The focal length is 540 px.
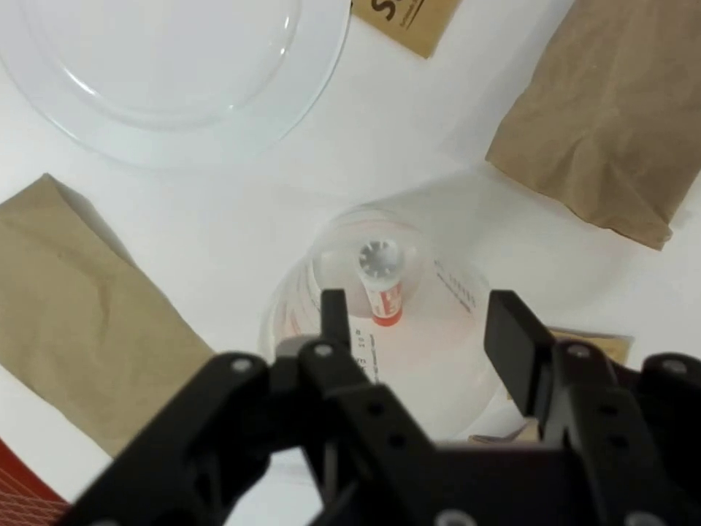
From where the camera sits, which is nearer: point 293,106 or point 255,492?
point 293,106

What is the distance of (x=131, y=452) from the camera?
90mm

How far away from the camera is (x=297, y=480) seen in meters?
0.341

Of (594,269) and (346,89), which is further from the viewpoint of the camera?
(594,269)

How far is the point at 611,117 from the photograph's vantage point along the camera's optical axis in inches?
10.94

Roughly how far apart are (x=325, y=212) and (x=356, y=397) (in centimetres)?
20.0

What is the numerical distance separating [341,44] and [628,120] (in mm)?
149

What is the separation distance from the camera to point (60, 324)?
0.300 m

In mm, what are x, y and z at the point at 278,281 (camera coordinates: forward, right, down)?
(303, -41, 11)

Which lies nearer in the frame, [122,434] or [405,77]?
[405,77]

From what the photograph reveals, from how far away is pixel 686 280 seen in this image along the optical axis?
1.017 ft

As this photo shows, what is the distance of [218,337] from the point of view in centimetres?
31.2

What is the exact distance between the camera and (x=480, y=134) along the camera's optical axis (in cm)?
28.3

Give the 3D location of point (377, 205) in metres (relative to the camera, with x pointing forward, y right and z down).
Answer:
(0.292, 0.015, -0.031)

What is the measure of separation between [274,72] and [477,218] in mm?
131

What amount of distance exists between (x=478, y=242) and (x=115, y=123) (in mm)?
204

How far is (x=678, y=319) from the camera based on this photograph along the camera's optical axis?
12.48 inches

